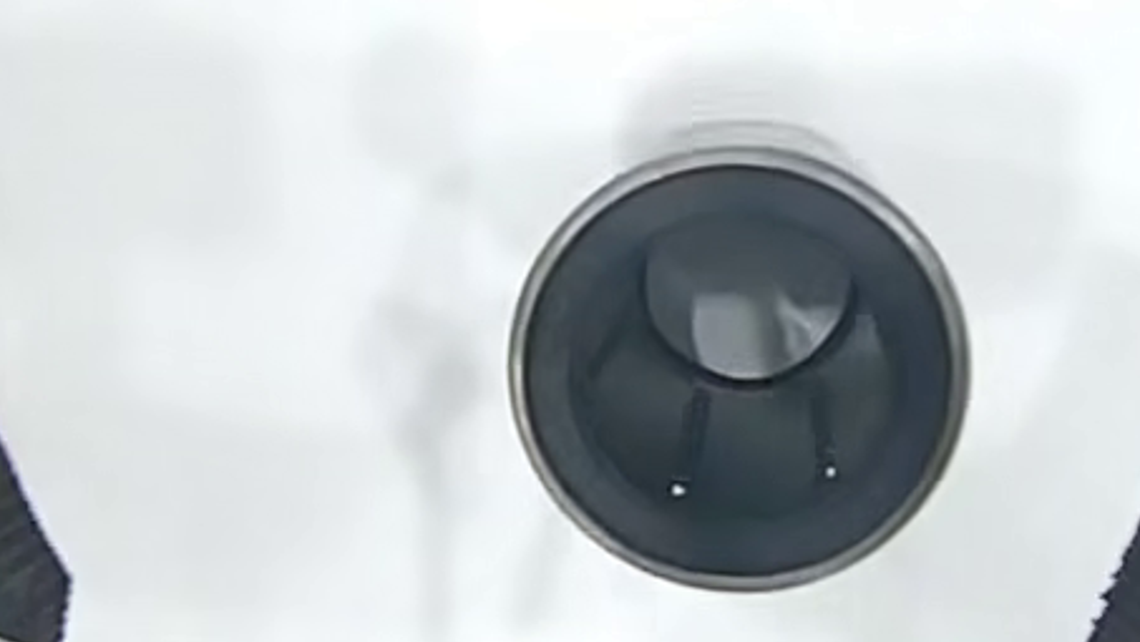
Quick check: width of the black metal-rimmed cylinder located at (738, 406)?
1.9 inches
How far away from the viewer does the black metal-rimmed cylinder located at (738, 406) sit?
5.4 inches
